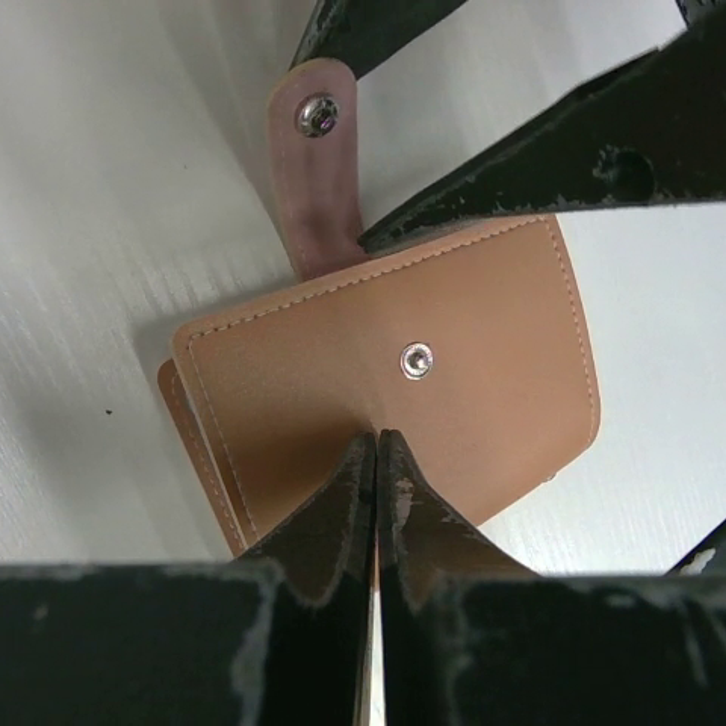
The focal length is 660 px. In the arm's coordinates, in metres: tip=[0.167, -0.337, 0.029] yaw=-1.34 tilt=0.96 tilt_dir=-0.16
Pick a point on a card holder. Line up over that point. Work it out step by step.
Card holder: at (475, 377)
Going straight down, the gripper lands at: (335, 435)
Offset right in the picture: about 0.030 m
Offset up in the picture: about 0.014 m
Picture right, in the arm's axes = (cos(yaw), sin(yaw)) = (cos(-1.34), sin(-1.34)) = (0.229, -0.973)
Picture up, in the arm's axes = (-sin(yaw), cos(yaw)) = (0.973, 0.229)
Move = offset right * picture right + offset up * picture up = 0.030 * (0.229, -0.973) + 0.014 * (0.973, 0.229) = (0.020, -0.026) m
Goal = tip + move = (0.167, -0.337) + (0.020, -0.026) = (0.187, -0.363) m
Length of the move = sqrt(0.020^2 + (-0.026)^2) = 0.033 m
Already lined up (within 0.02 m)? 0.033 >= 0.02, so no
